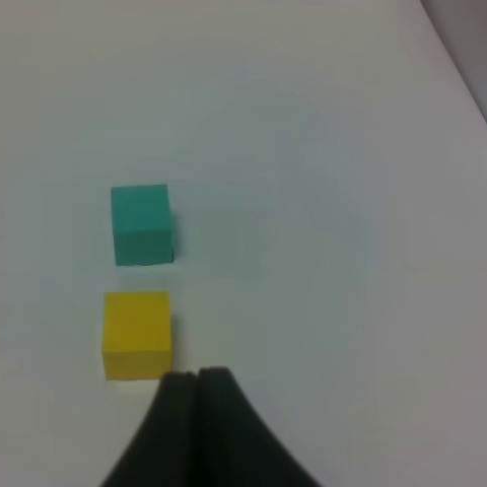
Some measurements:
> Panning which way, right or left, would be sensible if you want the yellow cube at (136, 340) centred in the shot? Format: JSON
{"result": "left"}
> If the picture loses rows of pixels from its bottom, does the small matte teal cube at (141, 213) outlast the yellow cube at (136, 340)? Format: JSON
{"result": "yes"}
